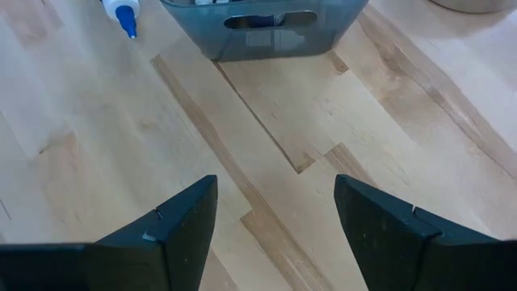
- measured depth of the bottle at (121, 12): 21.3cm
- the bottle at (121, 12) horizontal side vs hand: left
